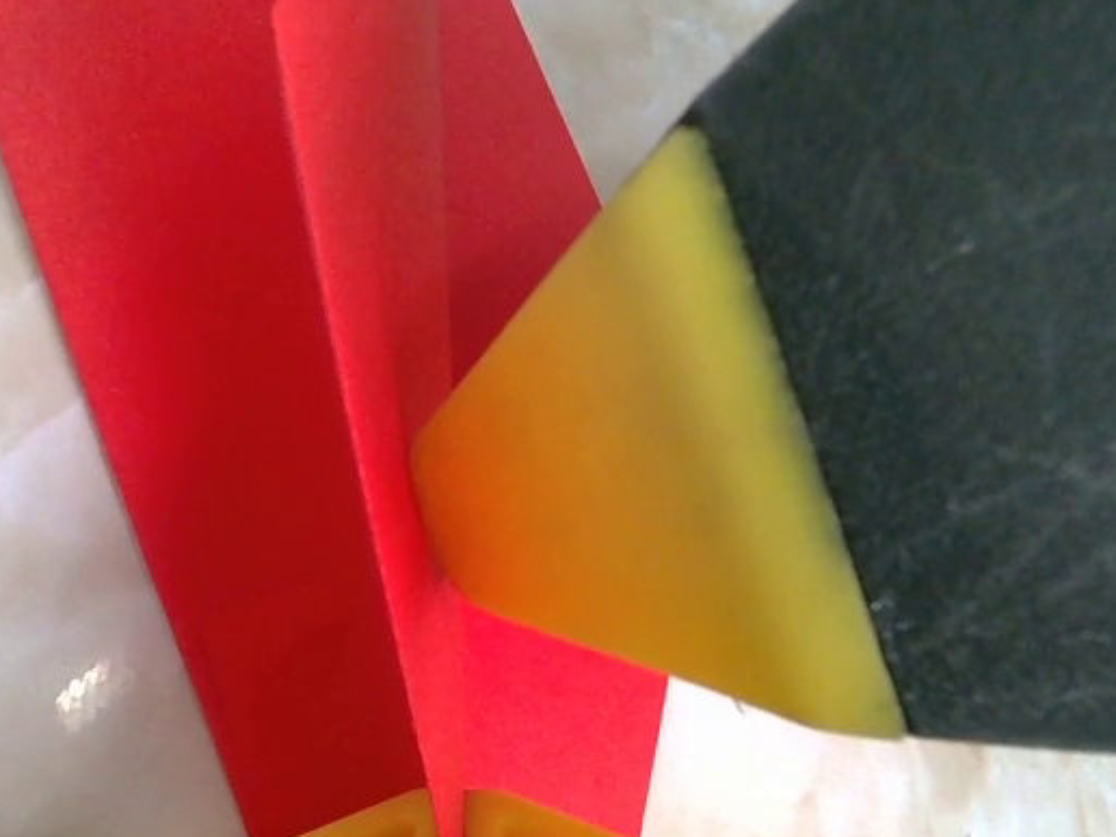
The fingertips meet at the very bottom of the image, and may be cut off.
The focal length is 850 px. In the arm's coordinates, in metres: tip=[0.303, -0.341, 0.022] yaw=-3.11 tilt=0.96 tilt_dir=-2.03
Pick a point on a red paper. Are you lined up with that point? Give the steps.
Red paper: at (210, 427)
Going straight down, the gripper lands at: (427, 830)
Error right in the picture: about -0.031 m
Error up in the picture: about 0.042 m
Picture right, in the arm's axes = (cos(yaw), sin(yaw)) = (cos(-3.11), sin(-3.11)) = (-1.000, -0.032)
Picture up, in the arm's axes = (-sin(yaw), cos(yaw)) = (0.032, -1.000)
Move = error right * picture right + error up * picture up = -0.031 * (-1.000, -0.032) + 0.042 * (0.032, -1.000) = (0.032, -0.041) m
Goal = tip + move = (0.303, -0.341) + (0.032, -0.041) = (0.335, -0.382) m
Length of the move = sqrt(0.032^2 + (-0.041)^2) = 0.052 m
Lined up (within 0.02 m)? 0.052 >= 0.02, so no
